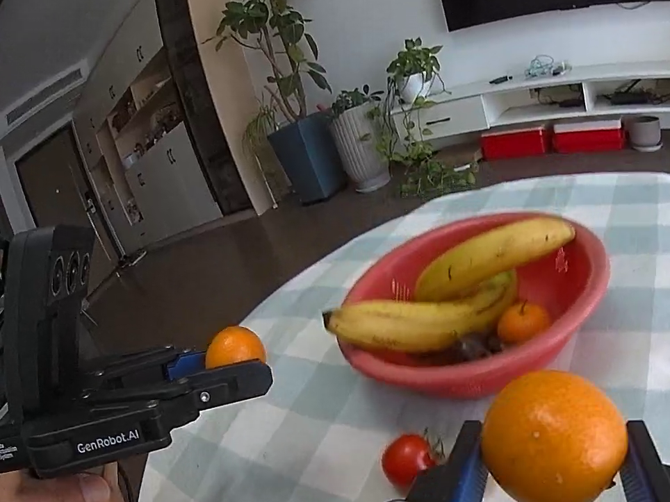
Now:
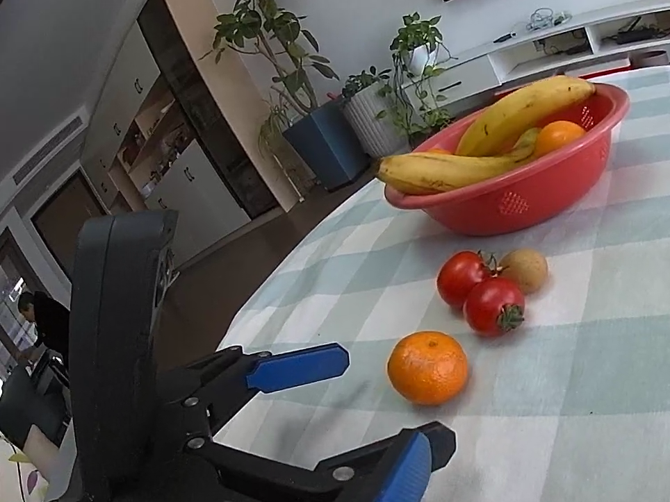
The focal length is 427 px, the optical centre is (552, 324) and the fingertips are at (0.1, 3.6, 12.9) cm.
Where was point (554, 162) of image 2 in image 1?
[514, 365]
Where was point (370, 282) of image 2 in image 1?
[317, 408]
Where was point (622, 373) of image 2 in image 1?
out of view
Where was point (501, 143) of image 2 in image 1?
[464, 287]
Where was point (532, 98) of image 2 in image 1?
[504, 245]
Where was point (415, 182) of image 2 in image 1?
[366, 341]
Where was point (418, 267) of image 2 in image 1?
[366, 409]
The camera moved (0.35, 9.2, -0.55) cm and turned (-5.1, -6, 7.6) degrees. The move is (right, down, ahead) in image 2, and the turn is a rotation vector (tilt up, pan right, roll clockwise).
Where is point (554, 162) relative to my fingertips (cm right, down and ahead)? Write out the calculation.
In image 1: (514, 365)
Lens distortion: small
With the camera's turn undone = (514, 365) rotated by (5.1, 6, -7.6) degrees = (562, 329)
Parallax in y = 329 − 162 = 167 px
Pixels from centre = 329 − 324 = 5 px
Depth = (focal length × move down − pixels from centre × move ahead) / parallax = (427 × 9.2 − 5 × (-0.55)) / 167 = (3928.4 − (-2.75)) / 167 = 3931.15 / 167 = 23.5 cm
Right of the camera ≈ 0.2 cm
Down from the camera ≈ -9.5 cm
From the fingertips = (right, down, depth) − fingertips = (0.2, -9.5, 23.5) − (0.1, 3.6, 12.9) = (0.1, -13.1, 10.6) cm
Between the fingers? no
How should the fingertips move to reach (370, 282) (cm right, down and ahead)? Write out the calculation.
In image 1: (317, 408)
Lens distortion: too large to triangulate
Depth ≈ 31.7 cm
Right of the camera ≈ -14.5 cm
Down from the camera ≈ -3.4 cm
From the fingertips = (right, down, depth) − fingertips = (-14.5, -3.4, 31.7) − (0.1, 3.6, 12.9) = (-14.6, -7.0, 18.8) cm
Between the fingers? no
